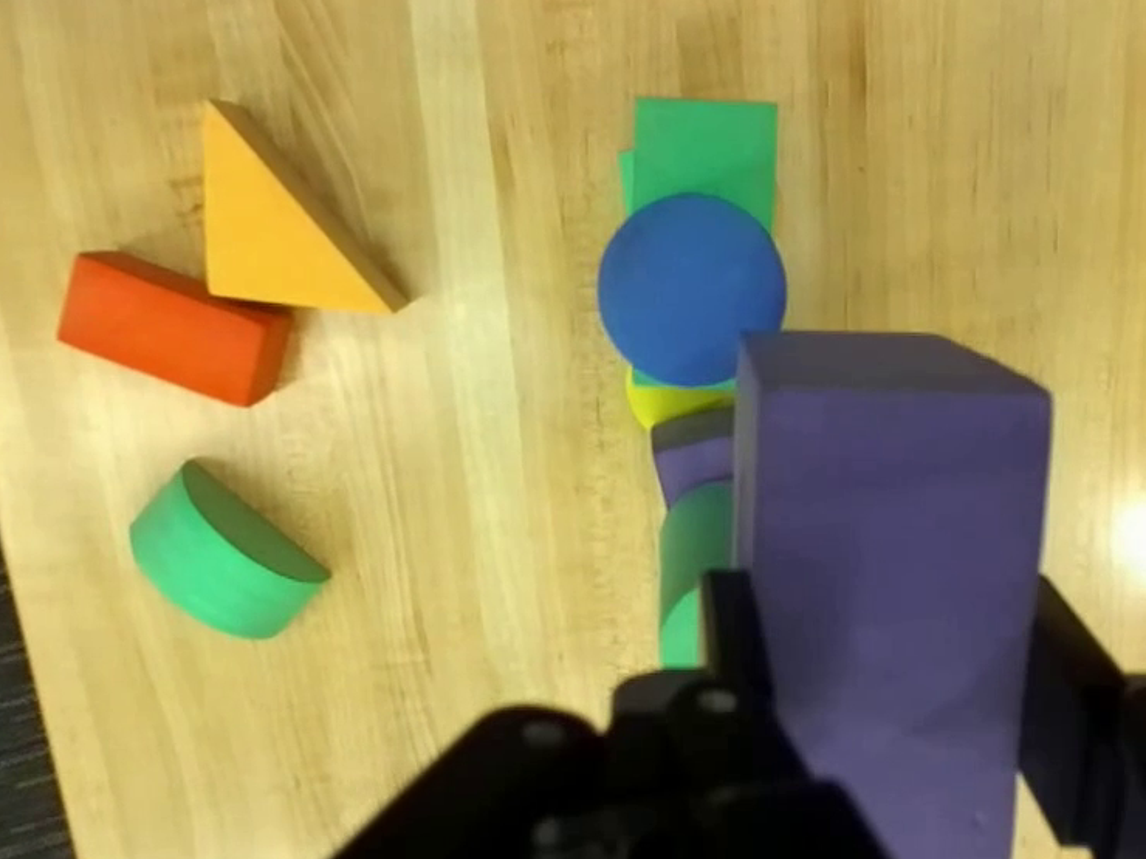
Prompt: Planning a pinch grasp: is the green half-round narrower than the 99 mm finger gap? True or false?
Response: True.

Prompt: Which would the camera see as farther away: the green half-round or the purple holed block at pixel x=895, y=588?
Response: green half-round

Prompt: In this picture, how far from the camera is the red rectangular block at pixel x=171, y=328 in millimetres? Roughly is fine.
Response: 445

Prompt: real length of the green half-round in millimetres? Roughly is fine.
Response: 77

